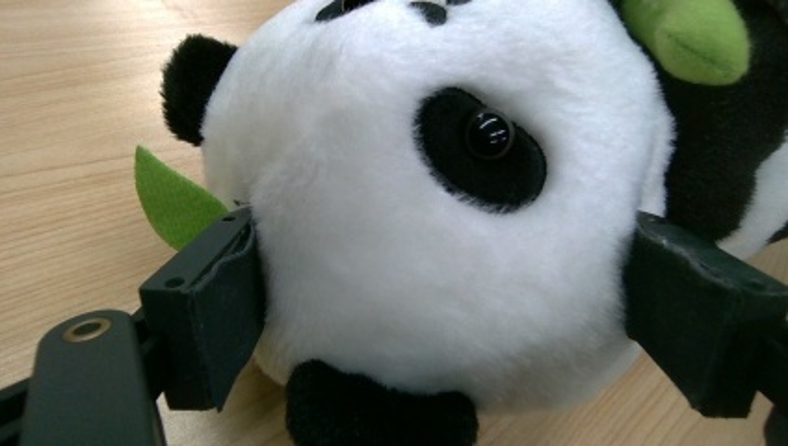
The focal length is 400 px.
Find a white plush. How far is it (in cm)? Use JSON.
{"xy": [441, 294], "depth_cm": 6.9}
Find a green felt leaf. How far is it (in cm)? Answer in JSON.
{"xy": [181, 209], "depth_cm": 11.0}
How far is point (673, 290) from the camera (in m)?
0.065
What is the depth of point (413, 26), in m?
0.073
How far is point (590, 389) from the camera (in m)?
0.082
